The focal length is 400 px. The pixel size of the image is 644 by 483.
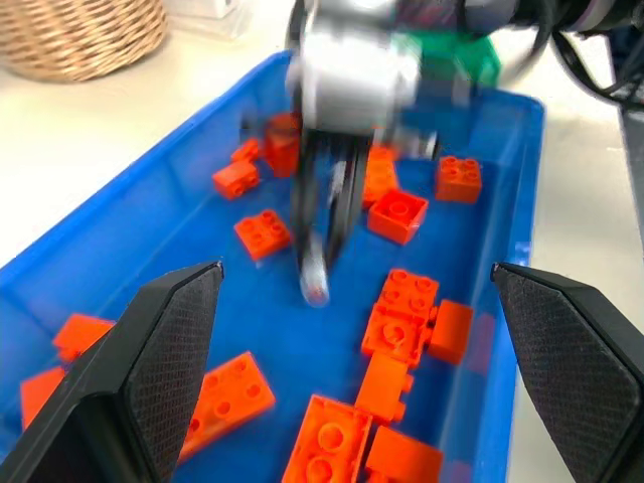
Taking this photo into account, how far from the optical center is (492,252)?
0.787 feet

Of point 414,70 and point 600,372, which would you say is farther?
point 414,70

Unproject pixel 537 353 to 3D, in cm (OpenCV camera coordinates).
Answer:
(4.5, 2.2, 8.1)

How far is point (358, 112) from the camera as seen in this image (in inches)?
6.62

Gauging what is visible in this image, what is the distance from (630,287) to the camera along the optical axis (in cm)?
25.0

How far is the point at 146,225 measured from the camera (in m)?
0.249

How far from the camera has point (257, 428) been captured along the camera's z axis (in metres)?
0.189

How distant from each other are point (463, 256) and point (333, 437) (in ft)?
0.471

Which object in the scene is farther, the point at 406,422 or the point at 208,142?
the point at 208,142

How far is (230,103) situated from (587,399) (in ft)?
0.947

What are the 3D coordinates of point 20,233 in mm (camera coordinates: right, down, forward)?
(-215, -9, 281)

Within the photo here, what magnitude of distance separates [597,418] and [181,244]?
0.248m

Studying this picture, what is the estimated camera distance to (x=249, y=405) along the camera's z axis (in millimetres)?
186

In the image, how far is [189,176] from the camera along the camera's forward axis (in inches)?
10.77

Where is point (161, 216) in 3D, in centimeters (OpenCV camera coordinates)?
(-10.4, -1.9, 25.9)

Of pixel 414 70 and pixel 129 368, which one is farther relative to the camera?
pixel 414 70

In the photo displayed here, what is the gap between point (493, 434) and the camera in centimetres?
13.4

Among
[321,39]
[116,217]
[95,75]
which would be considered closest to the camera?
[321,39]

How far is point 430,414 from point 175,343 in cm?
15.7

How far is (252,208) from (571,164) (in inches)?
10.82

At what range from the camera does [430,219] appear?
0.919 feet

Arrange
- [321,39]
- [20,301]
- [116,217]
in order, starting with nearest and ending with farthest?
[321,39], [20,301], [116,217]

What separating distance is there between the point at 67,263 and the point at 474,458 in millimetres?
207
